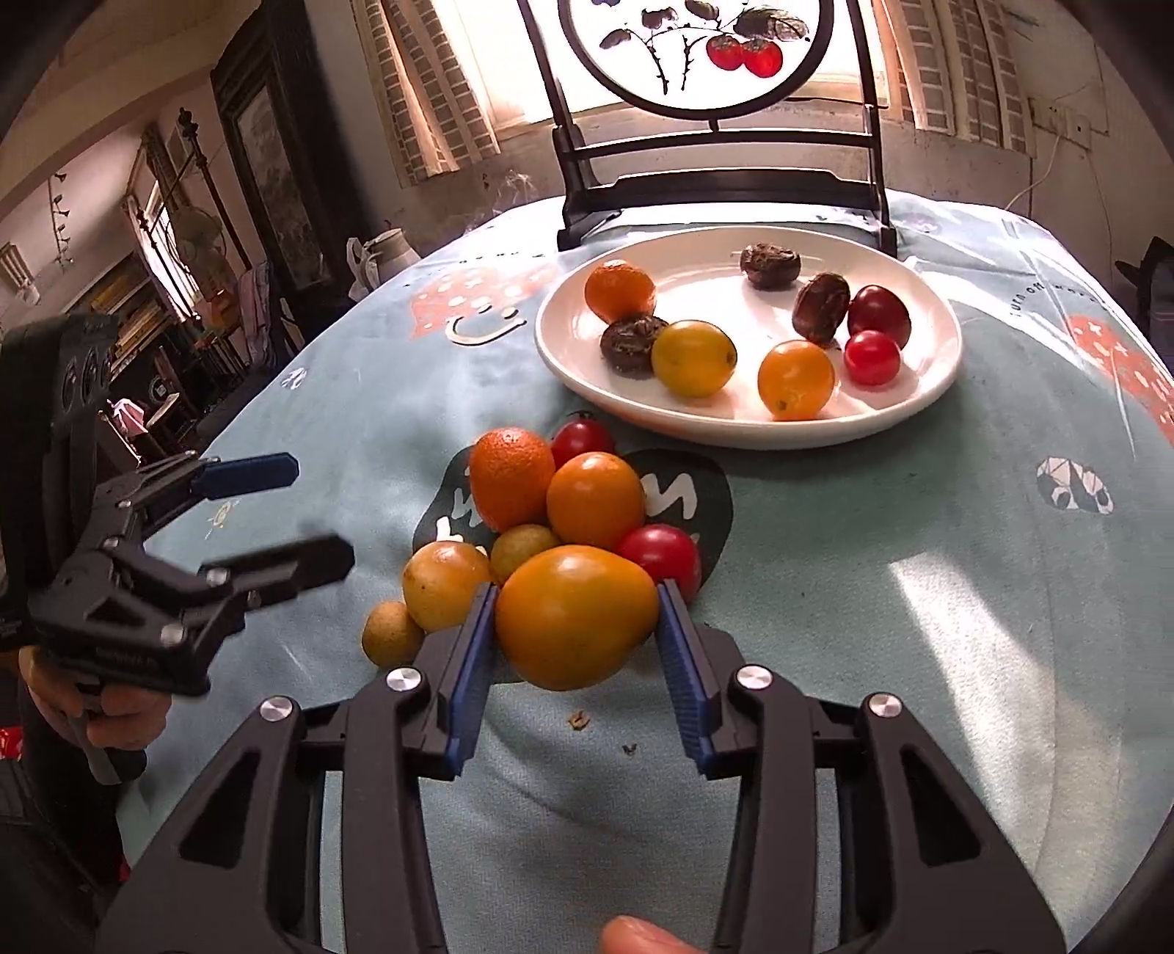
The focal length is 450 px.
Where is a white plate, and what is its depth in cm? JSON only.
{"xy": [932, 382], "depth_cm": 14.9}
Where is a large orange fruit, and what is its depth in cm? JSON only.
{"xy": [577, 613], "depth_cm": 10.0}
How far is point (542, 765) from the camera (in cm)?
12.3
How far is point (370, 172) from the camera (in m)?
1.20
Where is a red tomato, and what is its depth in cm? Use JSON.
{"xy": [660, 553], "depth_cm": 14.3}
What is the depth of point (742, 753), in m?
0.06
